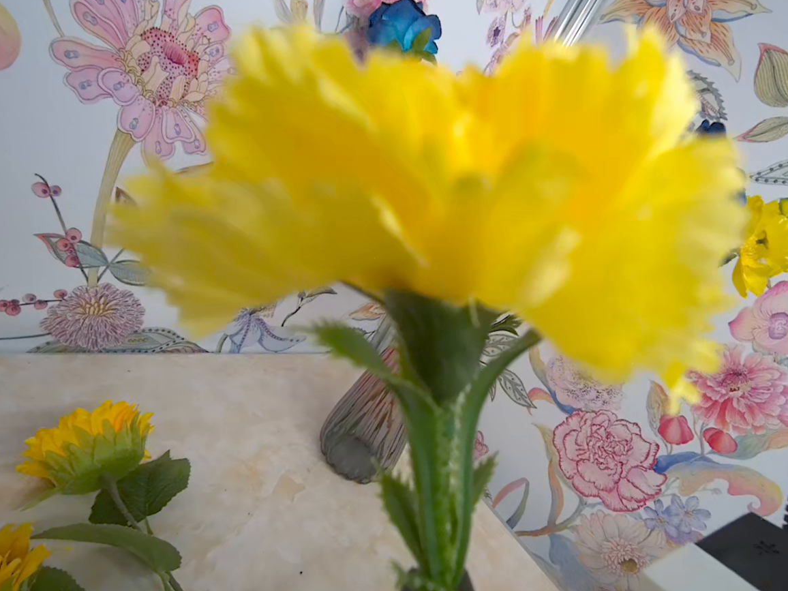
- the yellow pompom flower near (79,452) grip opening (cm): 5.3
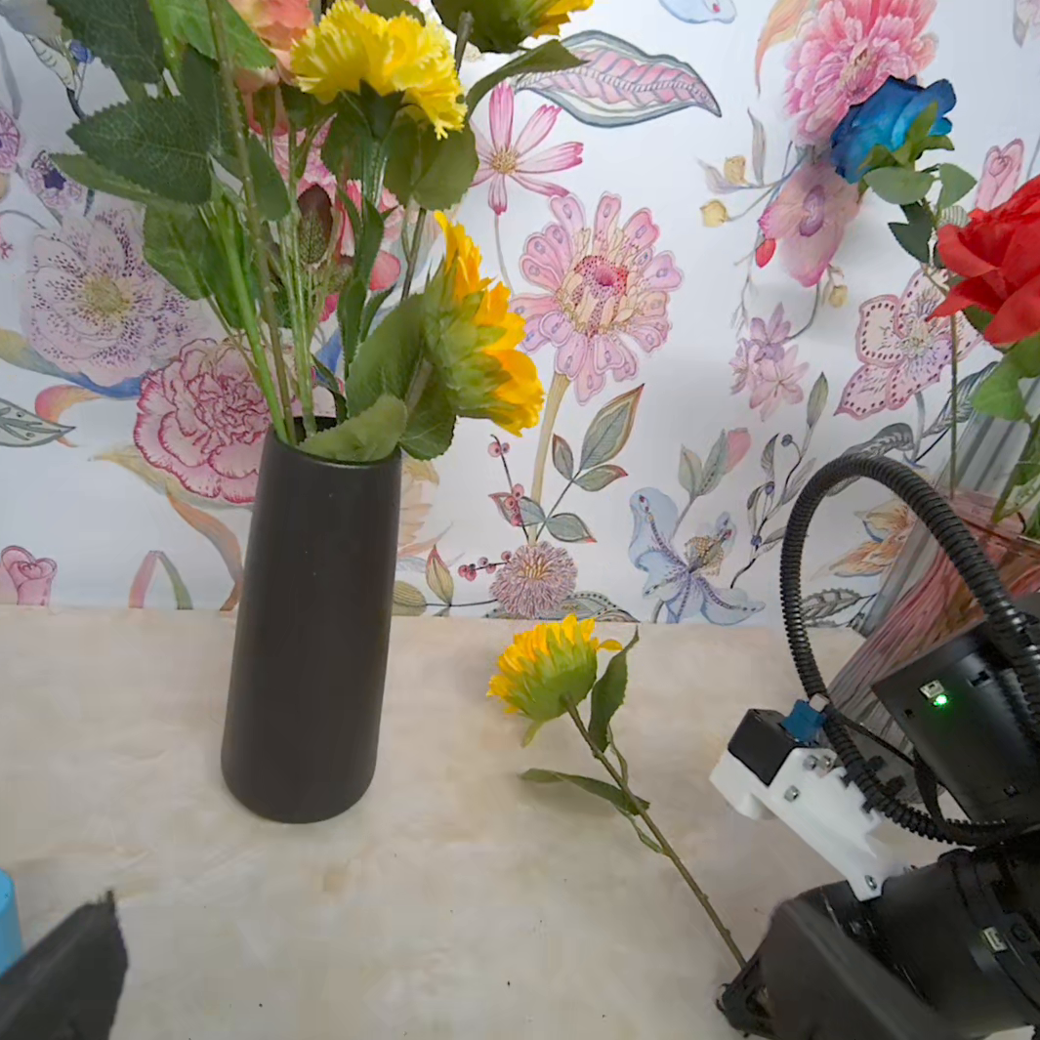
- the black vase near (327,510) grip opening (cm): 8.1
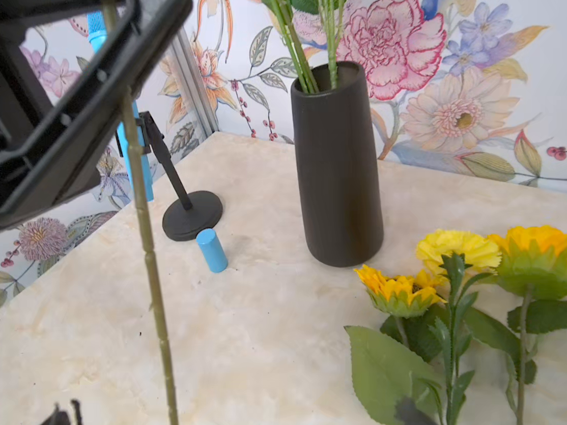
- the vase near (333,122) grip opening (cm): 8.1
